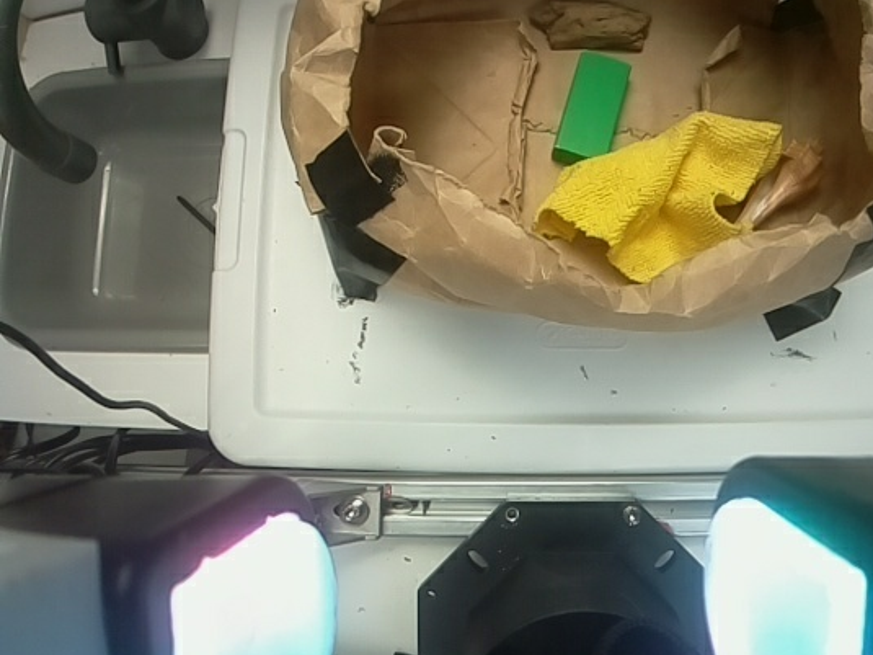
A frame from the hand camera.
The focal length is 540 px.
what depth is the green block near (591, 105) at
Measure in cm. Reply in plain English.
The depth of the green block near (591, 105) is 29.0 cm.
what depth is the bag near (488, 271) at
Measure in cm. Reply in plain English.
The depth of the bag near (488, 271) is 18.3 cm.
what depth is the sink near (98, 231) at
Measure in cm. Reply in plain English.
The depth of the sink near (98, 231) is 31.6 cm.
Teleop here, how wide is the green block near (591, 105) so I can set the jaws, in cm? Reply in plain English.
The breadth of the green block near (591, 105) is about 2.9 cm.
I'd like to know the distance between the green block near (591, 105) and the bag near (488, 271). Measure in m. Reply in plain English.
The bag near (488, 271) lies at a distance from the green block near (591, 105) of about 0.156 m.
